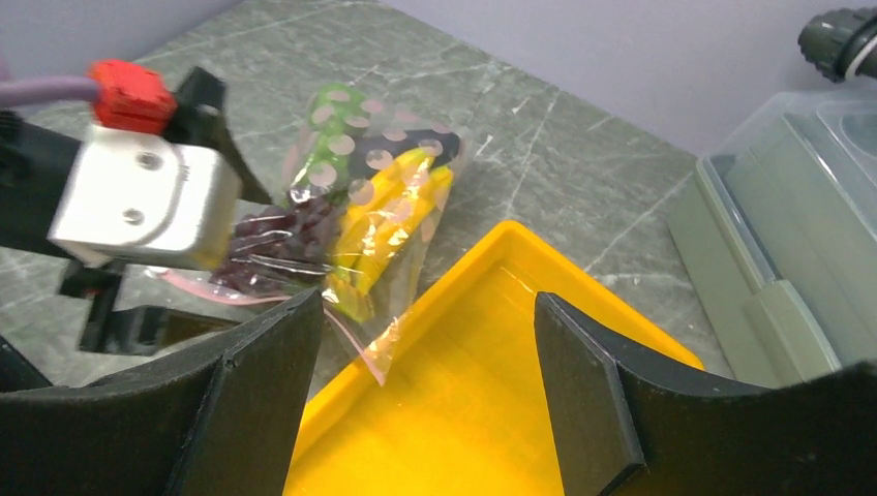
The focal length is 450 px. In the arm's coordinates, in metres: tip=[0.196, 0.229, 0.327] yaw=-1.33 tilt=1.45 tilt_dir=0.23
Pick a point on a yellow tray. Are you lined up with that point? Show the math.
Yellow tray: at (443, 433)
Going straight down, the gripper lands at: (422, 451)
Gap right in the image: about 0.020 m
Gap up in the image: about 0.017 m
Image right, in the arm's axes = (cos(yaw), sin(yaw)) = (cos(-1.33), sin(-1.33)) = (0.238, -0.971)
Image up, in the arm's axes = (-sin(yaw), cos(yaw)) = (0.971, 0.238)
Move = gap right * image right + gap up * image up = 0.020 * (0.238, -0.971) + 0.017 * (0.971, 0.238) = (0.021, -0.015) m
New position = tip + move = (0.196, 0.229) + (0.021, -0.015) = (0.217, 0.214) m
Length of the move = sqrt(0.021^2 + (-0.015)^2) = 0.026 m
Lined up (within 0.02 m)? 0.026 >= 0.02, so no
